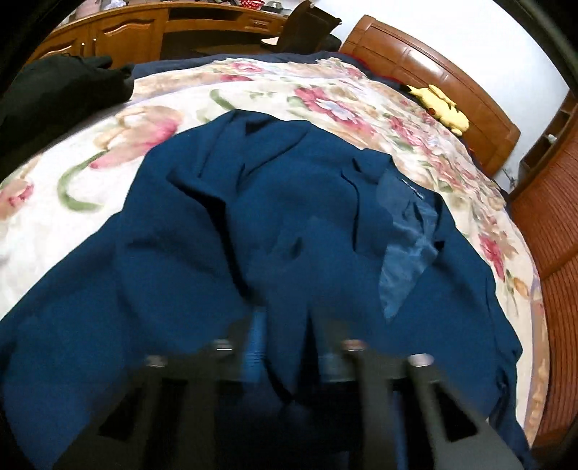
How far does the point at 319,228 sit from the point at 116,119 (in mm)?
327

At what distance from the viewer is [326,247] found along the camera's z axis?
18.1 cm

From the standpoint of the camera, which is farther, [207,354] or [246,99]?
[246,99]

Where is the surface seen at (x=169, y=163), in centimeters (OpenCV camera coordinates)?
(-10.1, -6.8, 15.9)

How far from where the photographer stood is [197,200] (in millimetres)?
158

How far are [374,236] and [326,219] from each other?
0.055m

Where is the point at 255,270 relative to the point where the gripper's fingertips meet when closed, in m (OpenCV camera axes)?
(-0.025, -0.018, 0.024)

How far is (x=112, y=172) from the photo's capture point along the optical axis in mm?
169

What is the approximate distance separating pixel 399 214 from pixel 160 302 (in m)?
0.271

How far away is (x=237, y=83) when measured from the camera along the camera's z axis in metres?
0.367

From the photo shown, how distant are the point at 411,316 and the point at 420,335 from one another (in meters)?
0.022

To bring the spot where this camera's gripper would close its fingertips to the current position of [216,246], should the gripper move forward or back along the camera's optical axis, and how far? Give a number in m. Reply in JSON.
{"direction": "forward", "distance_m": 0.024}

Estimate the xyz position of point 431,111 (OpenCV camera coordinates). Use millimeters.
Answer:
(827, -777, 930)

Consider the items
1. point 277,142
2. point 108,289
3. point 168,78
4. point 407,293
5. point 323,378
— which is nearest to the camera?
point 323,378

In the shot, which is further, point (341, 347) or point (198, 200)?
point (198, 200)

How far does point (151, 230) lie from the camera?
13.0 centimetres

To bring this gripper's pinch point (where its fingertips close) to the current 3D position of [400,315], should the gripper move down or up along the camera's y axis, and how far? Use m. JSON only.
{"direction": "down", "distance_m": 0.030}

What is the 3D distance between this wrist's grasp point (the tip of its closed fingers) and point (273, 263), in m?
0.041

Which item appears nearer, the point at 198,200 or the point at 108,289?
the point at 108,289

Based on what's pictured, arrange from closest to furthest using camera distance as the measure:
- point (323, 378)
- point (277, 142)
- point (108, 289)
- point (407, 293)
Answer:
point (323, 378), point (108, 289), point (407, 293), point (277, 142)

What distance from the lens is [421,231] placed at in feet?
0.839

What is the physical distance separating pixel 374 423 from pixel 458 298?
0.248 meters

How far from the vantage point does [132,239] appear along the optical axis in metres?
0.124

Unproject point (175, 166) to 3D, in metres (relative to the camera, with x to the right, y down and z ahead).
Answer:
(-0.094, -0.065, 0.159)

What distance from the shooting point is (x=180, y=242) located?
0.139 m

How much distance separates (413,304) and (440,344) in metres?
0.053

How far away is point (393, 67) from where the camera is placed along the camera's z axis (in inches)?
39.47
